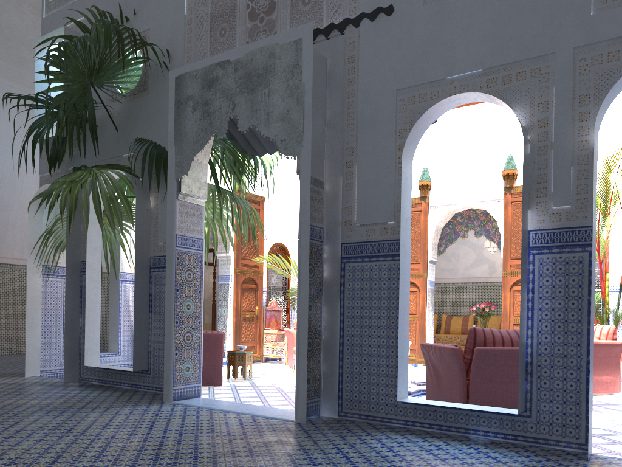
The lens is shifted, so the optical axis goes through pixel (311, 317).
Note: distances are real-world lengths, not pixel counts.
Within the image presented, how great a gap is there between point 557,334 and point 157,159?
3222mm

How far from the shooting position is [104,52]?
4.14 meters

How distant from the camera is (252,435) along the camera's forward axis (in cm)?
285

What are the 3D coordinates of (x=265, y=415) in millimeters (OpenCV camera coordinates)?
(-291, 618, 3379)

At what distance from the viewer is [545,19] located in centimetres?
271

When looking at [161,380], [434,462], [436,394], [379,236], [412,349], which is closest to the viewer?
[434,462]

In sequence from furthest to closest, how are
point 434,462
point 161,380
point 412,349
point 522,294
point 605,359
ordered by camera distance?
1. point 412,349
2. point 605,359
3. point 161,380
4. point 522,294
5. point 434,462

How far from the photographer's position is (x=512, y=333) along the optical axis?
11.8 feet

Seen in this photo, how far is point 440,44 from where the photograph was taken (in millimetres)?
3014

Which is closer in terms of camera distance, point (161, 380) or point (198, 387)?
point (198, 387)

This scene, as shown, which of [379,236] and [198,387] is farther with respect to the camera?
[198,387]

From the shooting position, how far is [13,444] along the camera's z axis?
2.55m

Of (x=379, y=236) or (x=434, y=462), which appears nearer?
(x=434, y=462)

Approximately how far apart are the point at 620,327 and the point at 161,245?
16.6 feet

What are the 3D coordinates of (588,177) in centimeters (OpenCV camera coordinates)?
(136, -68, 260)

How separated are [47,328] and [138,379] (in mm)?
1615

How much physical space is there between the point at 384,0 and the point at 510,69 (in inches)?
37.2

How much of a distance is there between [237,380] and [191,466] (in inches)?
144

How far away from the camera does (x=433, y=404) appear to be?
2.88 metres

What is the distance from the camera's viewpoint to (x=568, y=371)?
8.67 ft

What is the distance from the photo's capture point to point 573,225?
2635 mm

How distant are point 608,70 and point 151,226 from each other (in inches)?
131

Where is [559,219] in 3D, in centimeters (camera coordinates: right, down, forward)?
(125, -49, 267)
